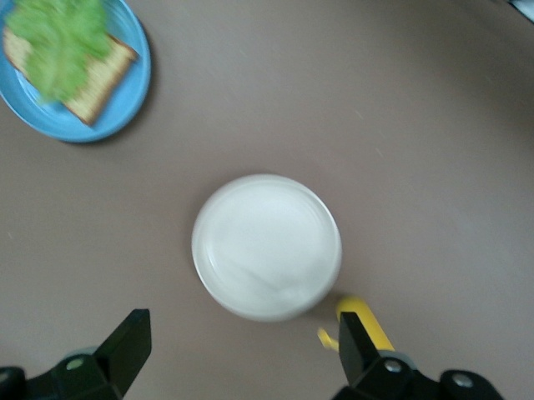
**Question:** Which way should I jog the tool to line it up with the lettuce leaf, left or right?
**Answer:** Left

**Question:** fingertips to the lettuce leaf, forward component along the tool axis only? In millimeters, please.
**Answer:** 242 mm

**Question:** Please tell me how far I should go up or down in the gripper frame to center on the lettuce leaf. In millimeters, please.
**Answer:** Up: 234 mm

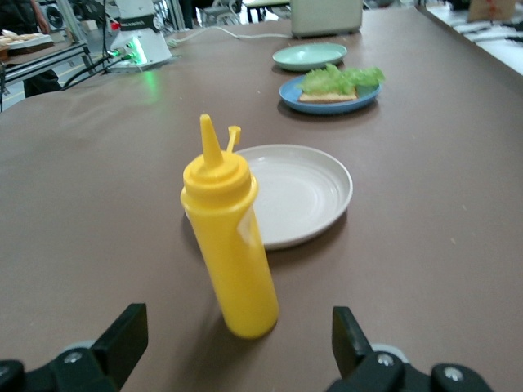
**Question:** Which way should I jog the tool to line it up with the yellow mustard bottle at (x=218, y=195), left or right?
**Answer:** Left

**Question:** fingertips to the yellow mustard bottle, forward component along the tool axis only? In millimeters, please.
**Answer:** 14 mm

**Question:** Please tell me how far I should go up or down in the gripper frame to center on the yellow mustard bottle. In millimeters, please.
**Answer:** Up: 59 mm

